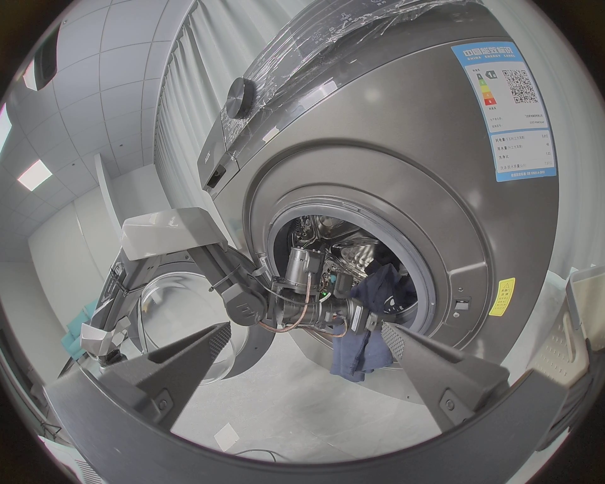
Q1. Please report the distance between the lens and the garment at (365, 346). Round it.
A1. 27 cm

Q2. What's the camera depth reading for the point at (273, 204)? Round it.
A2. 27 cm

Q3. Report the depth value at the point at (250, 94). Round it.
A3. 16 cm

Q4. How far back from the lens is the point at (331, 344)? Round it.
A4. 38 cm

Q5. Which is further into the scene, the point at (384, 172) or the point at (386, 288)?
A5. the point at (386, 288)

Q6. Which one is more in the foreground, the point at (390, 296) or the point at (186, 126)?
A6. the point at (390, 296)

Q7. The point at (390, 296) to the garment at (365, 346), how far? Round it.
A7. 14 cm

